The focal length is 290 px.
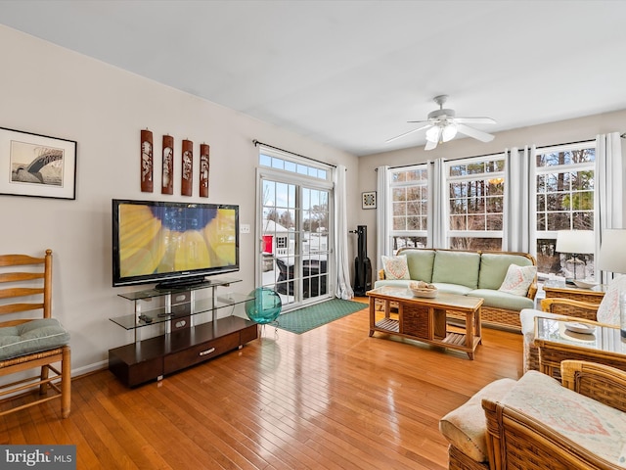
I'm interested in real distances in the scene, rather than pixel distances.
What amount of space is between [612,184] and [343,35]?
377 cm

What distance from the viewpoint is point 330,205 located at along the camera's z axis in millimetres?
5348

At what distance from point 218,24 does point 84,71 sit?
1.32m

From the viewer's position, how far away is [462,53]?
245 cm

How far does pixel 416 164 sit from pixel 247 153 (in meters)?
3.03

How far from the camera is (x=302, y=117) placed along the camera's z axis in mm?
3904

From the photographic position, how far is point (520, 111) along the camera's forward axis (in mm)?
3639

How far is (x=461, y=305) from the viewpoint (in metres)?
2.90

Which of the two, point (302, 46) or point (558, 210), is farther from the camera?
point (558, 210)

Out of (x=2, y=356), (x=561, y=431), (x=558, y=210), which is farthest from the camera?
(x=558, y=210)

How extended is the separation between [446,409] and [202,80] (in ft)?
11.5

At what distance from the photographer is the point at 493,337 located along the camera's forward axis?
11.2 feet

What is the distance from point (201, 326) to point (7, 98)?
2438 mm

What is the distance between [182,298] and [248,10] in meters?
2.58

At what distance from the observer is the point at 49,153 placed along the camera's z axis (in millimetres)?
2324

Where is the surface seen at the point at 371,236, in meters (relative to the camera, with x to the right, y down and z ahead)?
(1.16, 0.03, 5.80)

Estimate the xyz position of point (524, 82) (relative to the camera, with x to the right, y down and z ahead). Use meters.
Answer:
(2.13, -1.53, 2.94)

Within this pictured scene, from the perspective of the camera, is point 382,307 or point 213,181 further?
point 382,307

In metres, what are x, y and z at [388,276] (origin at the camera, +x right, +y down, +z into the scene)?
(1.21, 0.66, 4.68)

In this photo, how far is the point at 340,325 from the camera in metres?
3.84

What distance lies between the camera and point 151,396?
2178 mm

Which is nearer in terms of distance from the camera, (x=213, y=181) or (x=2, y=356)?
(x=2, y=356)

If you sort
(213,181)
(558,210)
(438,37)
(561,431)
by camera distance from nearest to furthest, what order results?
(561,431)
(438,37)
(213,181)
(558,210)
